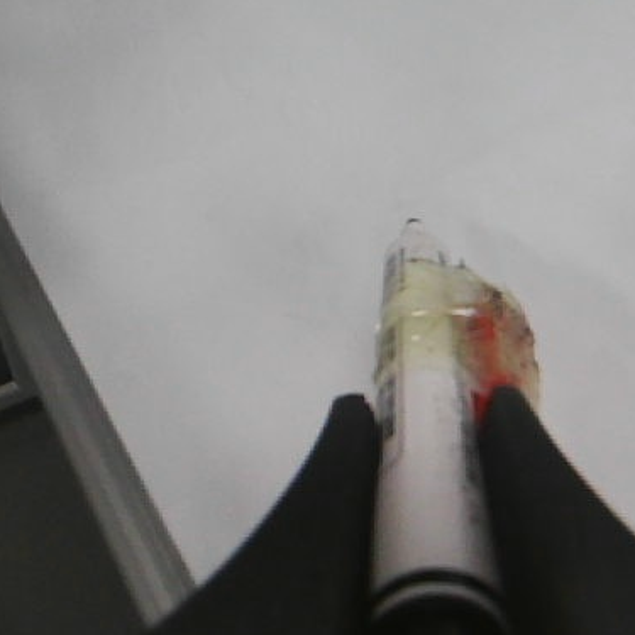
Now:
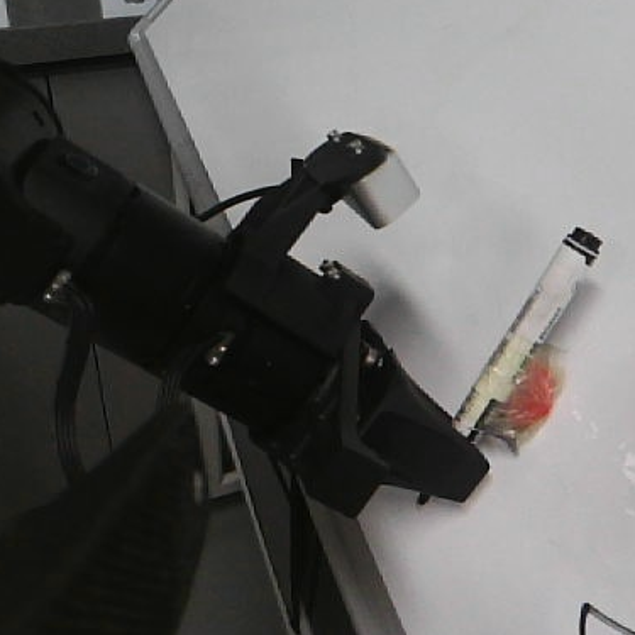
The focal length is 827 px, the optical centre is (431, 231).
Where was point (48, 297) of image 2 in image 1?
moved
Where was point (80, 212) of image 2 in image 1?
moved
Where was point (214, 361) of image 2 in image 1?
moved
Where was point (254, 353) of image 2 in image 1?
out of view
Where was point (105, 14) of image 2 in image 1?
out of view
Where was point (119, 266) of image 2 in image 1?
moved
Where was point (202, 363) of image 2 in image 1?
moved
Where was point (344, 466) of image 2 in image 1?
moved
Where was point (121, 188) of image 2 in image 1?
moved
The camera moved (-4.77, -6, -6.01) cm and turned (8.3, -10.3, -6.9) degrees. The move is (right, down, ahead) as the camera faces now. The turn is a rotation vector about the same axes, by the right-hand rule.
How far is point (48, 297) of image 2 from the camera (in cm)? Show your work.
Same point in image 1: it moved, so can't triangulate
Estimated depth ≈ 27.7 cm
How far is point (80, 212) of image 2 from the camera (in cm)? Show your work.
Same point in image 1: it moved, so can't triangulate
Estimated depth ≈ 27.1 cm
